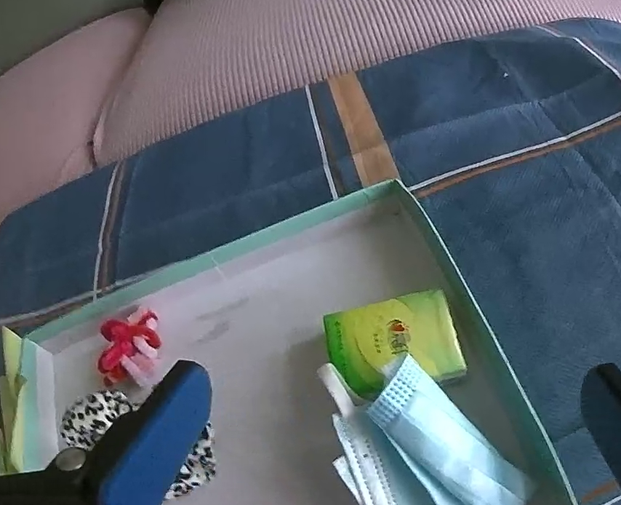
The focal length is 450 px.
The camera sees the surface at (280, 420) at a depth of 232 millimetres.
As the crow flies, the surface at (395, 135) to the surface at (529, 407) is 214 millimetres.
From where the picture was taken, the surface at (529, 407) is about 171 millimetres away.
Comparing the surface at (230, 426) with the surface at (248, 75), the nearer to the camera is the surface at (230, 426).
